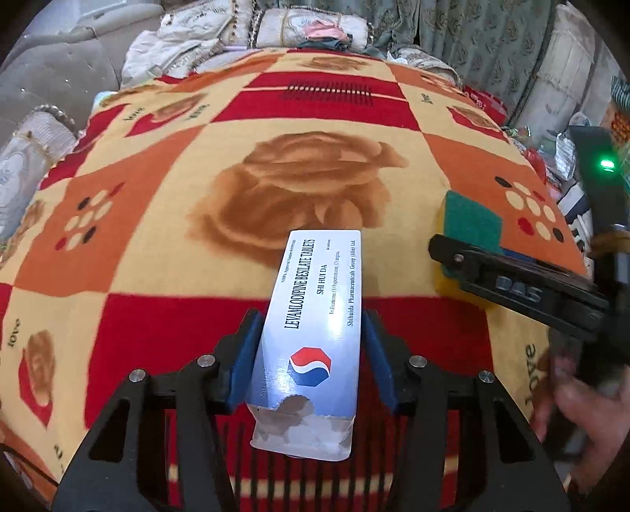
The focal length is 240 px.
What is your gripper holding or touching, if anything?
Your gripper is holding a white and blue box of tablets between its jaws.
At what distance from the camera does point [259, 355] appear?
about 9.9cm
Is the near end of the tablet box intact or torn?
Torn
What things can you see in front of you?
Tablet box, patterned blanket, green and yellow sponge, another gripper, a hand, pillows, curtains
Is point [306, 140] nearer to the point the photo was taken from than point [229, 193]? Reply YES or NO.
NO
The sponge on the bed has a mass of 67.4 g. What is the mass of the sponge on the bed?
67.4 g
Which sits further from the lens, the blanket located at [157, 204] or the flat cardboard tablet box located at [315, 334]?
the blanket
